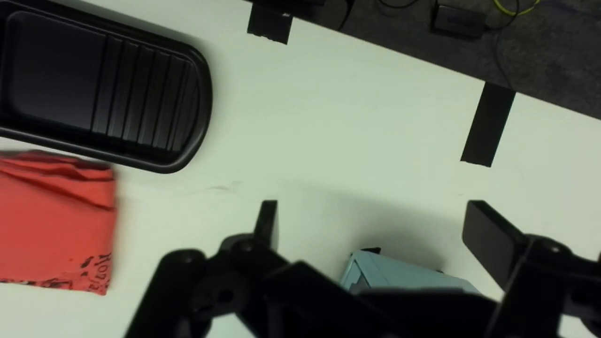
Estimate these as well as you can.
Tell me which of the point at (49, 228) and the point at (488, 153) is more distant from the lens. point at (488, 153)
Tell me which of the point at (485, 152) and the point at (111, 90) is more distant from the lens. point at (485, 152)
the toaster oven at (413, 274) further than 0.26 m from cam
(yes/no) yes
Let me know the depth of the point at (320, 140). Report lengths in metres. 0.452
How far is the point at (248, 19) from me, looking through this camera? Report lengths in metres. 0.404
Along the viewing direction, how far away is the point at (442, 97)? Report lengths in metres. 0.458
